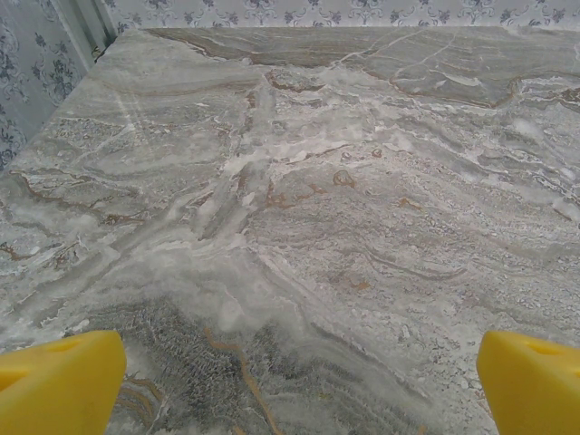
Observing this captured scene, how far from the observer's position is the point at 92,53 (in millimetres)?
416

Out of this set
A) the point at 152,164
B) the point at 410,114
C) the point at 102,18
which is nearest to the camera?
the point at 152,164

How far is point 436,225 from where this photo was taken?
0.201 meters

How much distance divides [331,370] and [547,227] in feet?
0.479

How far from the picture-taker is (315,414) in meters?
0.144

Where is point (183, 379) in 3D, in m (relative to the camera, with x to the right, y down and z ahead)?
(-0.049, 0.071, 0.155)

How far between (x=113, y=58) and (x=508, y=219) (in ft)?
1.207

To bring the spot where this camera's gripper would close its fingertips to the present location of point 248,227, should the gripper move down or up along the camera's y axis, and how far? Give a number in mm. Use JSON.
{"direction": "up", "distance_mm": 30}

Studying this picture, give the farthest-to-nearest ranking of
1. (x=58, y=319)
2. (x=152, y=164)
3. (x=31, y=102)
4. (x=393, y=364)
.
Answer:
(x=31, y=102), (x=152, y=164), (x=58, y=319), (x=393, y=364)

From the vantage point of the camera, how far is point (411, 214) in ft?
0.679

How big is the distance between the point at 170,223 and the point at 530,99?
28.1cm

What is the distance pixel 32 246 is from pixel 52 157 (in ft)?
0.269

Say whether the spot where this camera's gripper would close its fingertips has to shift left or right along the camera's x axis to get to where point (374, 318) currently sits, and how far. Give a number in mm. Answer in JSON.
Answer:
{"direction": "right", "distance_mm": 37}

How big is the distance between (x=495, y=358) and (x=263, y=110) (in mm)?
238

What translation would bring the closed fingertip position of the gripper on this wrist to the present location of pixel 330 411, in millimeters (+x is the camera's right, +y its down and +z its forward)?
(13, 44, 52)

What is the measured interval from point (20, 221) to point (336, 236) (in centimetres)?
19.4

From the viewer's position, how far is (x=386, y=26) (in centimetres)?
36.2

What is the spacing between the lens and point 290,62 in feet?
1.065

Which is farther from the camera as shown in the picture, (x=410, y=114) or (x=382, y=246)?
(x=410, y=114)

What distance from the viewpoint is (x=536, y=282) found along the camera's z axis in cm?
17.6

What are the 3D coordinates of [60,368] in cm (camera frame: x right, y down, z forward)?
(-4.7, 3.0, 7.1)

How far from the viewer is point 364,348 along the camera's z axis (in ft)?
0.524

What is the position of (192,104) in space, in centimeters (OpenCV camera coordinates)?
(-8.3, -9.2, 28.9)

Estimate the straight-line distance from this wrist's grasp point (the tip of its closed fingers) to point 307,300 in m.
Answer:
0.083

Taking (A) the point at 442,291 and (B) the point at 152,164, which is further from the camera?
(B) the point at 152,164

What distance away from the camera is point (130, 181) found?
9.25 inches

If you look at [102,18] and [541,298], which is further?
[102,18]
